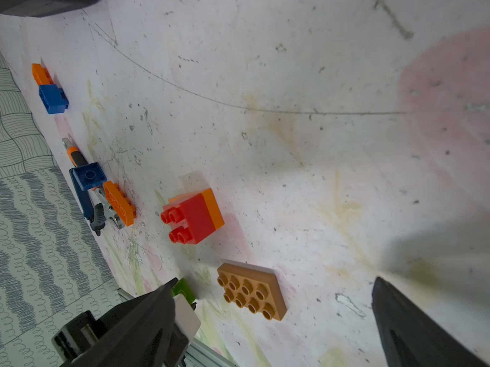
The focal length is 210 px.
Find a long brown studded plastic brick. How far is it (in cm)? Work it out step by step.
Pixel: (250, 286)
Endpoints: (247, 308), (256, 270)
Size in pixels = sqrt((256 - 247)^2 + (308 - 270)^2) = 39 px
Real size ≈ 3.0 cm
Depth = focal length * real size / size in pixels = 210 * 3.0 / 39 = 16.2 cm
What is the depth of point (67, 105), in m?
0.336
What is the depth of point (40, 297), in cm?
53.8
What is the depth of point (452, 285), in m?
0.090
